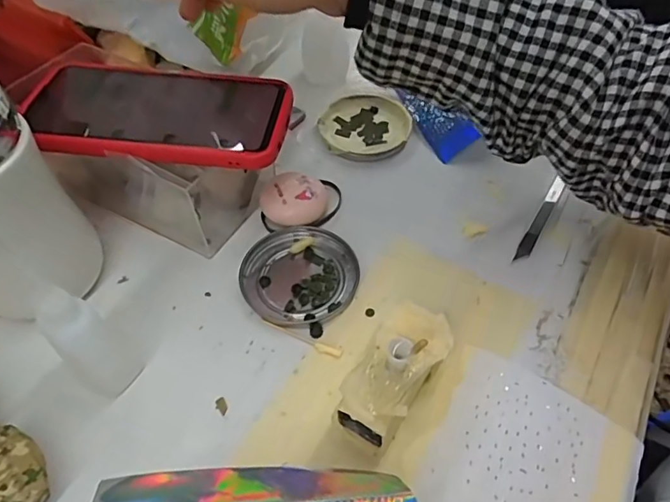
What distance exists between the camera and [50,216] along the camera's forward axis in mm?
325

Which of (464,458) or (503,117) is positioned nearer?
(464,458)

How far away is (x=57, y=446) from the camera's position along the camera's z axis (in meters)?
0.290

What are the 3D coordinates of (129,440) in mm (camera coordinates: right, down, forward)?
(-114, 105, 290)

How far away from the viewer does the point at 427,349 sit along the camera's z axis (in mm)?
285

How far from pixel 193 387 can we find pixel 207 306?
5.6cm

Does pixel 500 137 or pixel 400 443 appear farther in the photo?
pixel 500 137

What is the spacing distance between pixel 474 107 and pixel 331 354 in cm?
17.6

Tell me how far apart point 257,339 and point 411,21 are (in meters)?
0.210

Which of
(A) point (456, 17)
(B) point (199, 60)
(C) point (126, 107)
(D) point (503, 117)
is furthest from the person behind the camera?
(C) point (126, 107)

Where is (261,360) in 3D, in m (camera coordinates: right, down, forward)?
(-0.045, 0.069, 0.321)

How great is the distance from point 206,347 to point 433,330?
0.470 feet

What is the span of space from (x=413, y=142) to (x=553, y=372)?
222 mm

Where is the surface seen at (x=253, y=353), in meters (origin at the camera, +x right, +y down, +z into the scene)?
(-0.051, 0.065, 0.324)

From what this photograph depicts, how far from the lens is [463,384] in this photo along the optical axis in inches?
11.98

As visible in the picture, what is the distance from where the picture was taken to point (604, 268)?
13.75 inches

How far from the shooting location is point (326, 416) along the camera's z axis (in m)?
0.294

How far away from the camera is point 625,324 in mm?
324

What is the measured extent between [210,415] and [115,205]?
0.187 meters

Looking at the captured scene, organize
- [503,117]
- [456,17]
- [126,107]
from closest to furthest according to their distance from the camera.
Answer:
1. [456,17]
2. [503,117]
3. [126,107]

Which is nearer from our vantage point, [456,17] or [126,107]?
[456,17]

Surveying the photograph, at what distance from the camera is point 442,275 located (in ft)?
1.161

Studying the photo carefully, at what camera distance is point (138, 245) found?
14.90 inches
